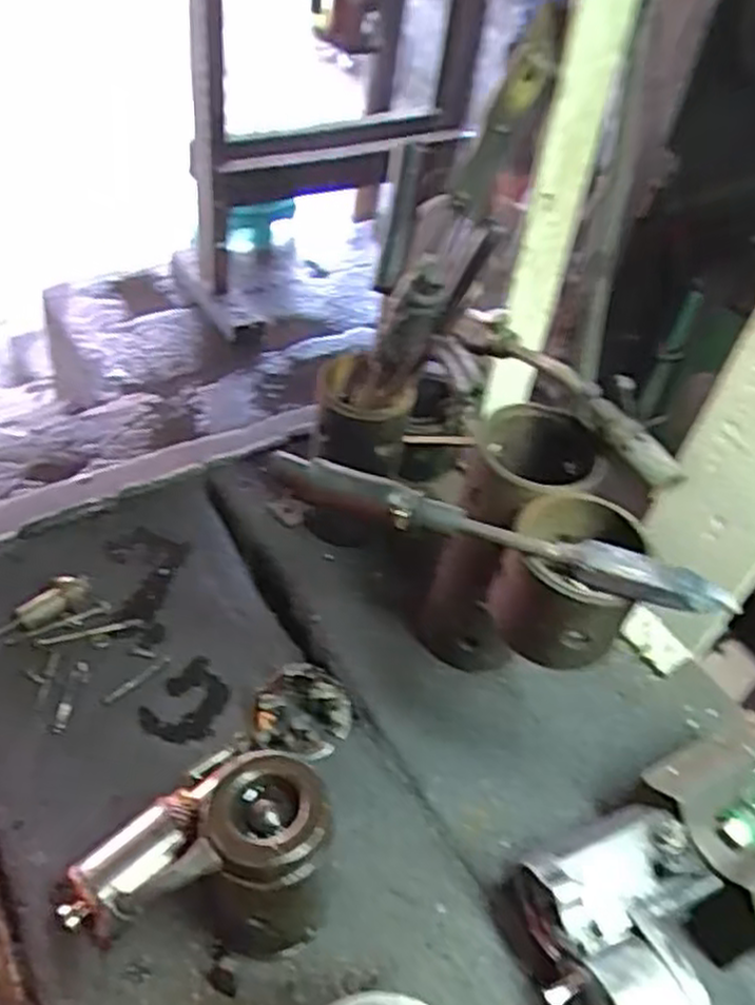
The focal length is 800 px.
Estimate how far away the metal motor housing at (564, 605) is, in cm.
52.1
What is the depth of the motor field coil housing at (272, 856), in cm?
51.5
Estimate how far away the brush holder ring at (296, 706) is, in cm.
64.3
